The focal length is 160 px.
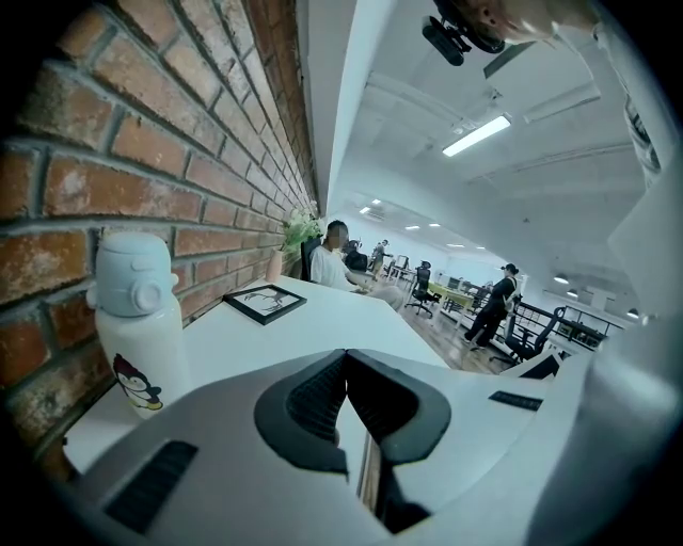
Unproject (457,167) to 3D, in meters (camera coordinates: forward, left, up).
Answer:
(2.417, -2.246, 2.032)

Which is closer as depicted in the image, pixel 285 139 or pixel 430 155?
pixel 285 139

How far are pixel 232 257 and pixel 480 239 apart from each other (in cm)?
486.2

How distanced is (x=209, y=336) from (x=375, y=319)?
1.542 feet

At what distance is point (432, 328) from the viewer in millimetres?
2705

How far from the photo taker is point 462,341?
240.6 centimetres

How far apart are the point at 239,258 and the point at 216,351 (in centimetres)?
28.0

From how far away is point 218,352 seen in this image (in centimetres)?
20.7

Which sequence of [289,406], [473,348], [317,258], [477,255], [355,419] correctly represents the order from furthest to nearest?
[477,255] → [473,348] → [317,258] → [355,419] → [289,406]

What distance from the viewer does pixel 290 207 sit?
0.81 metres

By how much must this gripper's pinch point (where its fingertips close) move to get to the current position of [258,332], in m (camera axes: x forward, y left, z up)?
(0.187, 0.177, -0.070)

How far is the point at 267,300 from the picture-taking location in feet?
1.40

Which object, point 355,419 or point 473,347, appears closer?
point 355,419

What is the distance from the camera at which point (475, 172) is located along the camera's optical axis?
2.26 metres

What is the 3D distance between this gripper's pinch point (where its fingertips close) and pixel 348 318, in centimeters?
39.0

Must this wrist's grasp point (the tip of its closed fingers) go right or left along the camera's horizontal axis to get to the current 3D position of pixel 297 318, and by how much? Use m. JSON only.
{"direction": "left", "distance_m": 0.124}

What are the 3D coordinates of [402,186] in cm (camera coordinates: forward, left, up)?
(291.6, -123.1, 173.9)

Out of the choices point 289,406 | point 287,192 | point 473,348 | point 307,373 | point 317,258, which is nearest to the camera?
point 289,406

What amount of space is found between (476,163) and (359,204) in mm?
2878

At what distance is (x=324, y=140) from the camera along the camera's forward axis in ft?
2.03

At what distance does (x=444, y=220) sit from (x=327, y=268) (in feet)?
10.62

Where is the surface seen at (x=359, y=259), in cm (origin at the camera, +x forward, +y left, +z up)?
(175.1, -18.9, 13.6)

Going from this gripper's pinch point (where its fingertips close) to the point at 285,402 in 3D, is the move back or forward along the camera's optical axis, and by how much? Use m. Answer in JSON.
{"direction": "back", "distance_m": 0.061}

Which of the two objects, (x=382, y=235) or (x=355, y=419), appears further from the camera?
(x=382, y=235)

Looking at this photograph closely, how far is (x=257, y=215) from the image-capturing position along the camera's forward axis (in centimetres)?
45.3

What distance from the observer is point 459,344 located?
2.26 m

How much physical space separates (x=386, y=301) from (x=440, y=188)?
3229mm
